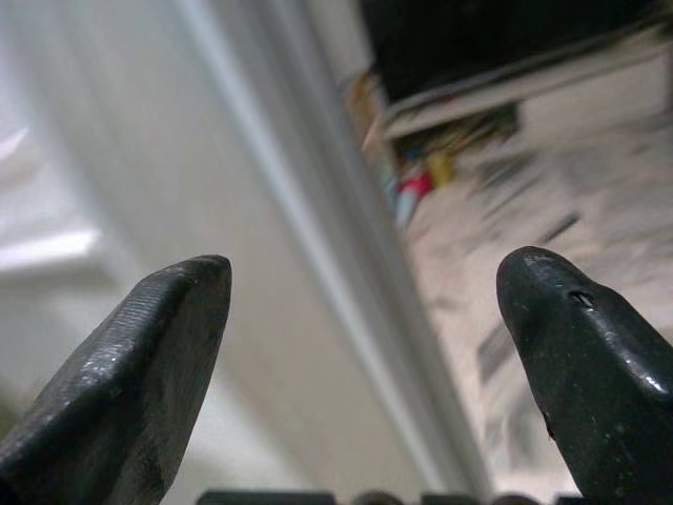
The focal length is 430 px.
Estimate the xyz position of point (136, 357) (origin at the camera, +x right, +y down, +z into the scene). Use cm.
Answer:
(-2.9, 1.5, 6.0)

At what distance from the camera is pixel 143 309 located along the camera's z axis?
0.067 metres

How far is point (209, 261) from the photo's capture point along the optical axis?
9.6 cm

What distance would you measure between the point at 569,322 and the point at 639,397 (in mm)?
17

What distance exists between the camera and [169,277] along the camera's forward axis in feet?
0.253

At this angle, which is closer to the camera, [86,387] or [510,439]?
[86,387]

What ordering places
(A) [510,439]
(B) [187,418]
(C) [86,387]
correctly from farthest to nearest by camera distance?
(A) [510,439] → (B) [187,418] → (C) [86,387]

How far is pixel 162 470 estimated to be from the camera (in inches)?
2.72

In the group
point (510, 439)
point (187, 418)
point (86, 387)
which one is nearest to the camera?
point (86, 387)

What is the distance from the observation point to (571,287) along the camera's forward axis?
0.077 m

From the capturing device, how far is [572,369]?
0.239 feet

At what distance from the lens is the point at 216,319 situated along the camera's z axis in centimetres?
9.3

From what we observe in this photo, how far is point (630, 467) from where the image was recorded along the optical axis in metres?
0.062

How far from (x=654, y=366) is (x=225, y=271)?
3.24 inches

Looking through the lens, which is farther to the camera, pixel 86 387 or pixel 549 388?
pixel 549 388

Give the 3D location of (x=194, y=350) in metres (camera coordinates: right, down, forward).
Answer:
(-0.027, 0.018, 0.079)

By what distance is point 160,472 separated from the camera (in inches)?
2.71

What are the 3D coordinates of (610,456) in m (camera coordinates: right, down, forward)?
(0.041, 0.031, 0.065)

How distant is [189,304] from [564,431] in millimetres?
70

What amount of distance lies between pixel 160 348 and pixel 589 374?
67mm

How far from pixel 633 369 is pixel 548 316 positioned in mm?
21

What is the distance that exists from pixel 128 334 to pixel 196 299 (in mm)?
18

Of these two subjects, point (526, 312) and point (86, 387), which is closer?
point (86, 387)
